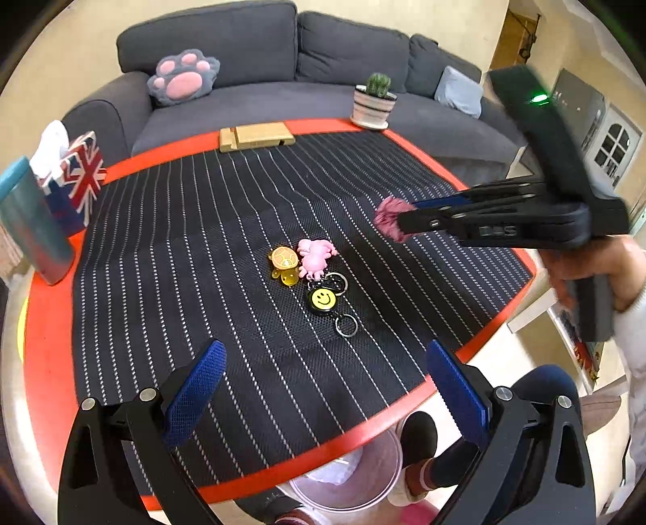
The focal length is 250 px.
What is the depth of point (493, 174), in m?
1.275
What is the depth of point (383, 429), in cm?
15.7
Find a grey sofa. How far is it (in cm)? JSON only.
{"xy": [259, 81], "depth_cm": 82.4}
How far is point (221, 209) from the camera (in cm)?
26.7
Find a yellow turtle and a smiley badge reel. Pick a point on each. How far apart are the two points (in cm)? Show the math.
Yellow turtle: pixel (285, 261), depth ≈ 22.2 cm
Smiley badge reel: pixel (323, 299), depth ≈ 20.6 cm
Difference across the image ≈ 4.8 cm
Depth difference = 22.2 - 20.6 = 1.6 cm
Straight-line distance = √(difference across the image² + depth difference²) = √(4.8² + 1.6²) = 5.1 cm
